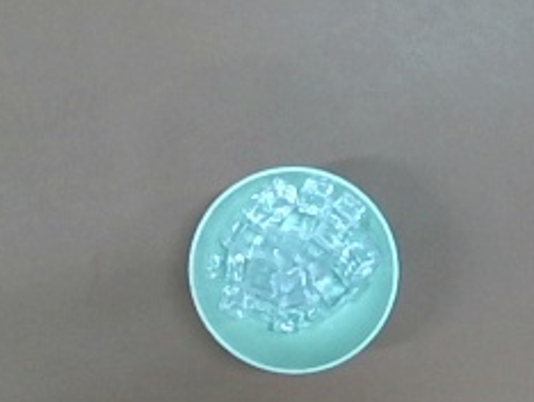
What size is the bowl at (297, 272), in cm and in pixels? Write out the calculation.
Physical size: about 13.8 cm
Edges: (188, 270), (400, 270)
Size in pixels = 400 - 188 = 212 px
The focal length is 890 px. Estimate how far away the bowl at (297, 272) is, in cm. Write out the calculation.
Distance = focal length * physical size / size in pixels = 890 * 13.8 / 212 = 57.9 cm
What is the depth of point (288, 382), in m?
0.632
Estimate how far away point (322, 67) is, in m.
0.602
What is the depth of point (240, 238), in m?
0.592
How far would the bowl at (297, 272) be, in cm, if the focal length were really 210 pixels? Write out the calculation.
Distance = focal length * physical size / size in pixels = 210 * 13.8 / 212 = 13.7 cm
